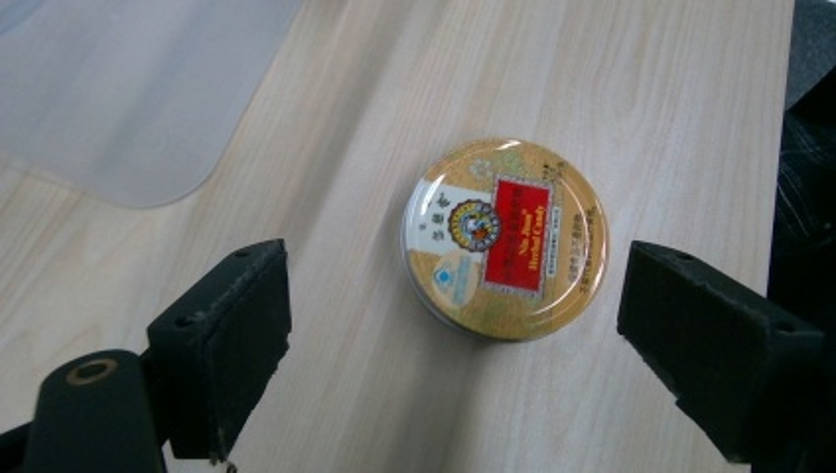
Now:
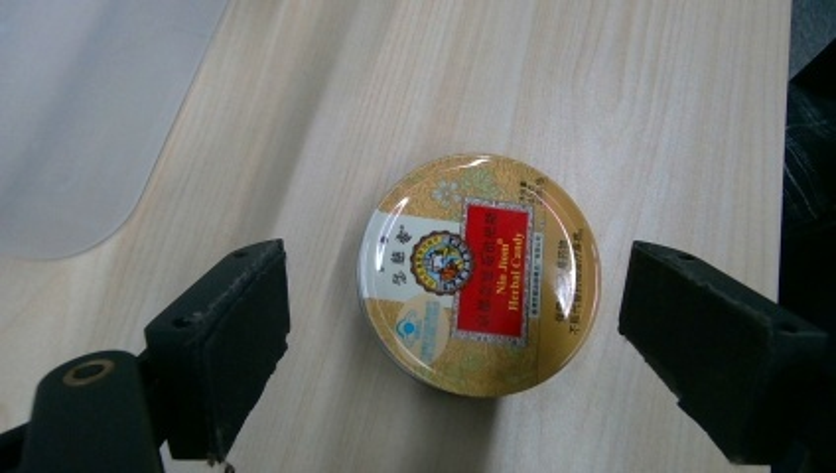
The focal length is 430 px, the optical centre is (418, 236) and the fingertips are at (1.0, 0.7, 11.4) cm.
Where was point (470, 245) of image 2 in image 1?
[498, 212]
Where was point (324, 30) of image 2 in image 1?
[379, 33]
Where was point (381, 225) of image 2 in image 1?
[424, 191]
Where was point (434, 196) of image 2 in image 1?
[471, 170]
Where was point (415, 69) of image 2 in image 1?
[455, 70]
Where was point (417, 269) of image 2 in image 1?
[453, 229]
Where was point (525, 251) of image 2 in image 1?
[545, 221]
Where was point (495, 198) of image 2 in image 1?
[522, 176]
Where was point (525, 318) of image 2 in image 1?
[542, 276]
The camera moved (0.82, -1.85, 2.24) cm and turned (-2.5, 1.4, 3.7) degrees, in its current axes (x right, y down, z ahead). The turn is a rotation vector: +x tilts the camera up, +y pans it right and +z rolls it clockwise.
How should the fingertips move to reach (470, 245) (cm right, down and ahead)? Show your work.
In image 1: (498, 212)
Lens distortion: small
Corrected for the turn = (498, 212) rotated by (2.5, -1.4, -3.7) degrees = (485, 188)
Parallax in y = 188 - 245 = -57 px
Pixels from centre = 188 - 236 = -48 px
Depth = (focal length × move down - pixels from centre × move ahead) / parallax = (430 × (-1.85) - (-48) × 2.24) / (-57) = (-795.5 - (-107.52)) / (-57) = -687.98 / (-57) = 12.1 cm
Right of the camera = (x - centre x) × depth / focal length = (470 - 418) × 12.1 / 430 = 1.5 cm
Down from the camera = (y - centre y) × depth / focal length = (245 - 236) × 12.1 / 430 = 0.3 cm
From the fingertips = (right, down, depth) - fingertips = (1.5, 0.3, 12.1) - (1.0, 0.7, 11.4) = (0.5, -0.4, 0.7) cm
Would closing now pinch that exact spot? maybe
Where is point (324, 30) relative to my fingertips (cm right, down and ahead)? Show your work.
In image 1: (379, 33)
Lens distortion: small
Corrected for the turn = (379, 33) rotated by (2.5, -1.4, -3.7) degrees = (353, 12)
Parallax in x = 353 - 324 = 29 px
Pixels from centre = 353 - 418 = -65 px
Depth = (focal length × move right - pixels from centre × move ahead) / parallax = (430 × 0.82 - (-65) × 2.24) / 29 = (352.6 - (-145.6)) / 29 = 498.2 / 29 = 17.2 cm
Right of the camera = (x - centre x) × depth / focal length = (324 - 418) × 17.2 / 430 = -3.8 cm
Down from the camera = (y - centre y) × depth / focal length = (30 - 236) × 17.2 / 430 = -8.2 cm
From the fingertips = (right, down, depth) - fingertips = (-3.8, -8.2, 17.2) - (1.0, 0.7, 11.4) = (-4.8, -8.9, 5.8) cm
Would closing now pinch that exact spot? no
